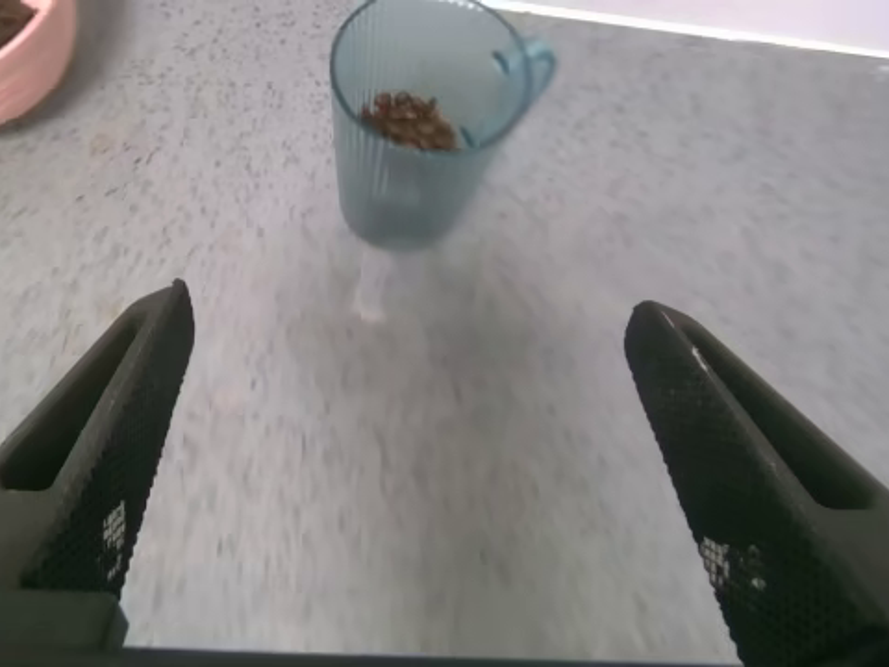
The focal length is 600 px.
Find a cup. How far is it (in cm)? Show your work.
Pixel: (438, 49)
Opposite edges: (332, 60), (486, 163)
Apparent size = √((486 - 332)² + (163 - 60)²) = 185 px
Physical size ≈ 8.2 cm
Depth = focal length × physical size / apparent size = 600 × 8.2 / 185 = 26.6 cm
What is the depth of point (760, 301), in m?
0.339
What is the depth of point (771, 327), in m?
0.335
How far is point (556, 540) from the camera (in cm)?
29.4
